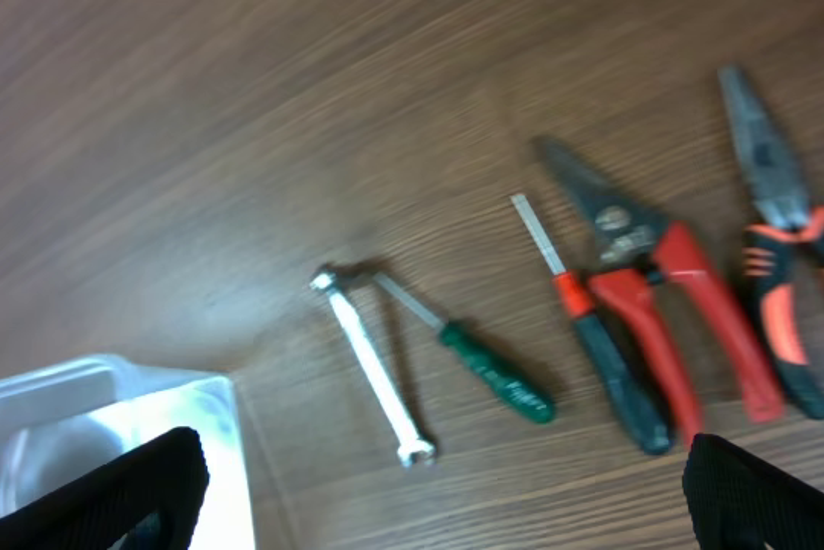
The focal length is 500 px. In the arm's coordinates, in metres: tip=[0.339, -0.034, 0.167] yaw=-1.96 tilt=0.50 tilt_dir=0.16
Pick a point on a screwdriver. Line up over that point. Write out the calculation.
Screwdriver: at (495, 368)
Where the gripper would land: (537, 337)
Error right in the image ≈ -0.021 m
Error up in the image ≈ -0.015 m
Image right, in the arm's axes = (cos(yaw), sin(yaw)) = (cos(-1.96), sin(-1.96)) = (-0.379, -0.925)
Image up, in the arm's axes = (-sin(yaw), cos(yaw)) = (0.925, -0.379)
Move = error right * image right + error up * image up = -0.021 * (-0.379, -0.925) + (-0.015) * (0.925, -0.379) = (-0.006, 0.025) m
Goal = tip + move = (0.339, -0.034) + (-0.006, 0.025) = (0.333, -0.009) m
Distance to move = sqrt((-0.006)^2 + 0.025^2) = 0.026 m
Lined up to begin with (within 0.02 m)? 0.026 >= 0.02, so no
